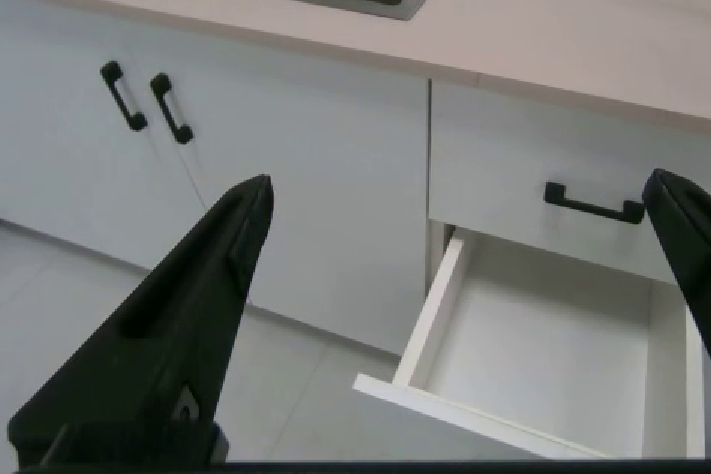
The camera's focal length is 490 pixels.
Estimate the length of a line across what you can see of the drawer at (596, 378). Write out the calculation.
True size ≈ 32.6 cm
Edge pixels: (414, 330), (703, 407)
Size in pixels = √((703 − 414)² + (407 − 330)²) = 299 px
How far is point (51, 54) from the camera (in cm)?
64.9
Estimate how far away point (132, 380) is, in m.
0.070
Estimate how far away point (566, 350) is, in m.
0.704
